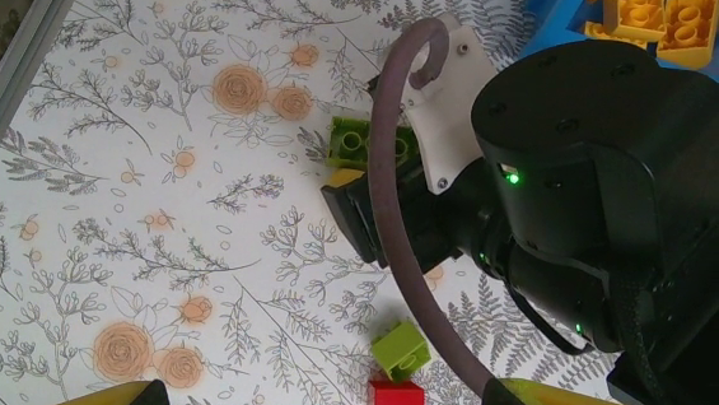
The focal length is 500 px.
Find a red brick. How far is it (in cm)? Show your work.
Pixel: (396, 401)
Edge pixels: (372, 404), (424, 404)
Apparent span = 424 - 372 = 52 px
Physical span: about 3.3 cm
Depth = focal length * physical span / apparent span = 500 * 3.3 / 52 = 31.7 cm
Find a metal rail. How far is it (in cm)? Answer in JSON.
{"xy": [0, 106], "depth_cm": 36.6}
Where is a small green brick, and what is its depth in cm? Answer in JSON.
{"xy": [400, 348], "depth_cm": 31.0}
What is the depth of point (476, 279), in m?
0.35
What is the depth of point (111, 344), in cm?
33.3
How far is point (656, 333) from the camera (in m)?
0.17
